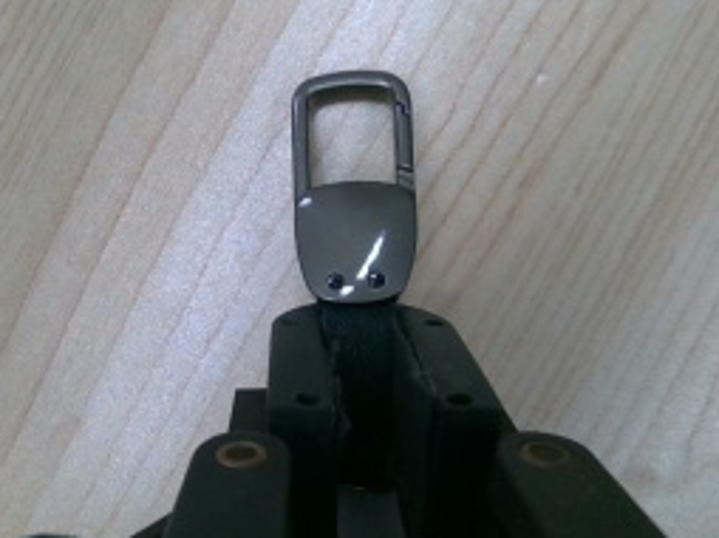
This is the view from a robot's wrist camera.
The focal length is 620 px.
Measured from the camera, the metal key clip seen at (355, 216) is 8.7 centimeters away.
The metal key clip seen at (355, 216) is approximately 1.9 centimeters in width.
